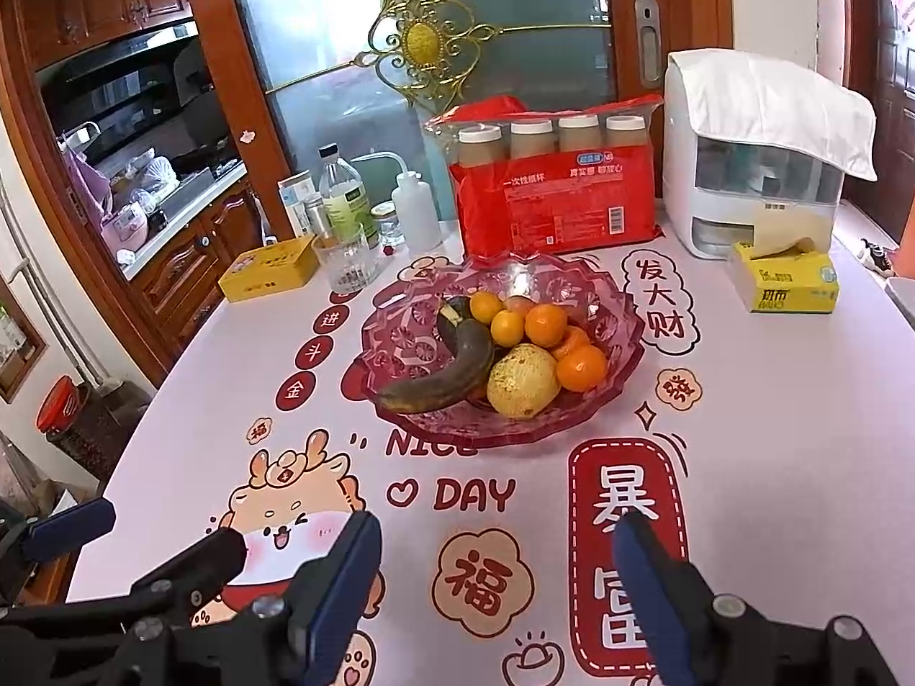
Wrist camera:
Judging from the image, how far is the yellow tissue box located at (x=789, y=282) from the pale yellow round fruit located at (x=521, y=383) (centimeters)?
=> 36 cm
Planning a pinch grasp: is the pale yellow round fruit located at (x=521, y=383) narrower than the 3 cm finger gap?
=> no
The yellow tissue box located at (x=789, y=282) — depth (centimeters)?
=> Depth: 44 cm.
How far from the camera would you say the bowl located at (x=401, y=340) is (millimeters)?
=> Somewhere near 460 mm.
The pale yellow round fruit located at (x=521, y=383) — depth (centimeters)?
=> The camera is 38 cm from the pale yellow round fruit located at (x=521, y=383).
